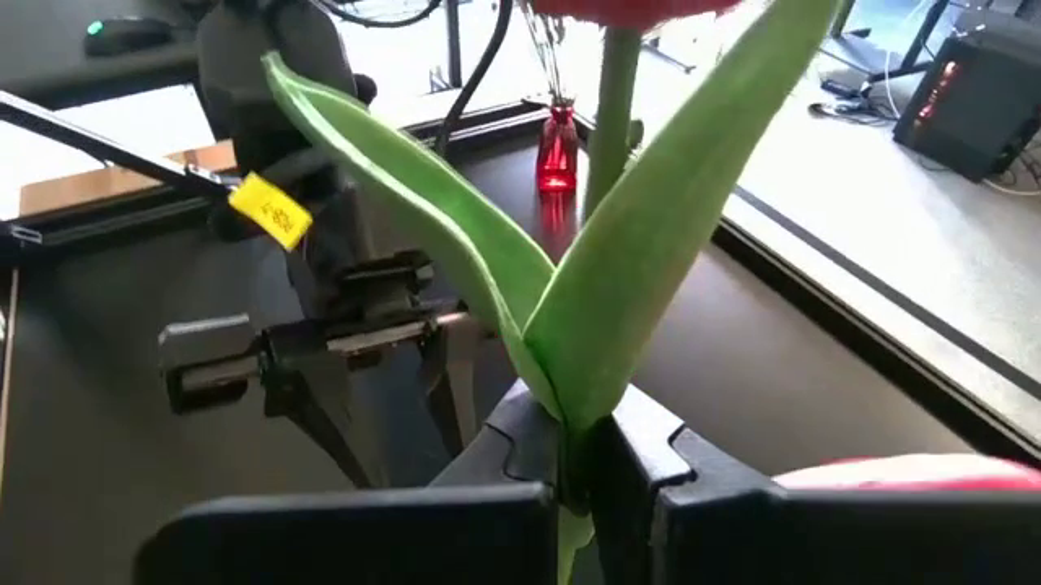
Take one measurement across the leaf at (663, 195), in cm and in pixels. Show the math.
Actual size ≈ 1.6 cm
Edge pixels: (624, 173), (717, 225)
Apparent size = √((717 - 624)² + (225 - 173)²) = 107 px
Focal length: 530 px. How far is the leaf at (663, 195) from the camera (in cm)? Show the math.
Depth = focal length × actual size / apparent size = 530 × 1.6 / 107 = 7.9 cm
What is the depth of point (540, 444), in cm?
6.9
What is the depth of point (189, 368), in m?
0.210
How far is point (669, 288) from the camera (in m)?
0.081
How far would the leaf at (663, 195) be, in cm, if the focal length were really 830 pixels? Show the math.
Depth = focal length × actual size / apparent size = 830 × 1.6 / 107 = 12.4 cm
